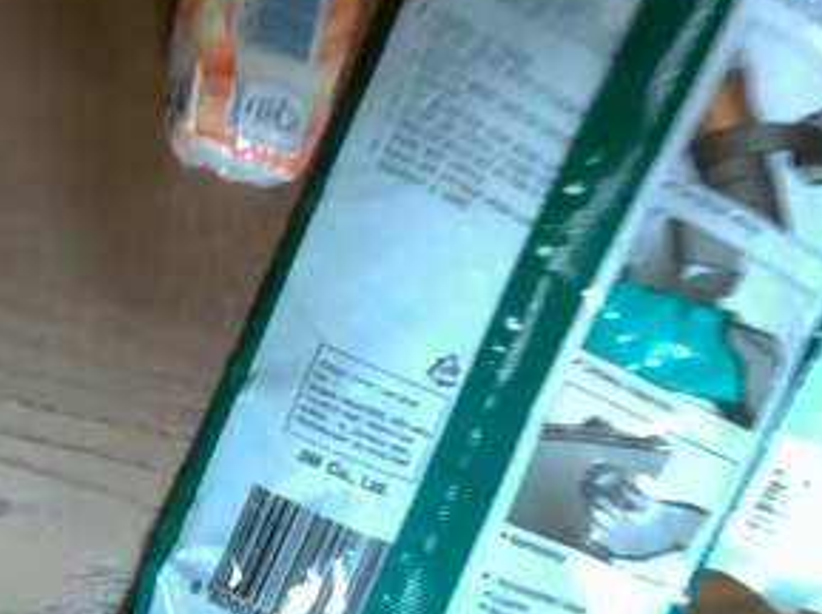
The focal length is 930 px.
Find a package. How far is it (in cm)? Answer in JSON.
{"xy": [649, 86], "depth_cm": 21.8}
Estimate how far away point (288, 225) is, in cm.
22.2
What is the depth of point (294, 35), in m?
0.163
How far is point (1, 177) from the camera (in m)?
0.202
